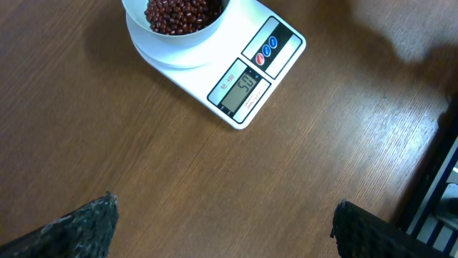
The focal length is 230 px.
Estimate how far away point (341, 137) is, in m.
0.306
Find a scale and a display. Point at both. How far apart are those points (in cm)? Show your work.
Scale: pixel (230, 71), depth ≈ 29.6 cm
Display: pixel (242, 88), depth ≈ 29.6 cm
Offset in the image plane ≈ 2.7 cm
Depth offset = 29.6 - 29.6 = 0.0 cm
Straight-line distance = sqrt(offset in the image plane^2 + depth offset^2) = sqrt(2.7^2 + 0.0^2) = 2.7 cm
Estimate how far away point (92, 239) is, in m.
0.079
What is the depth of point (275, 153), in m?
0.303
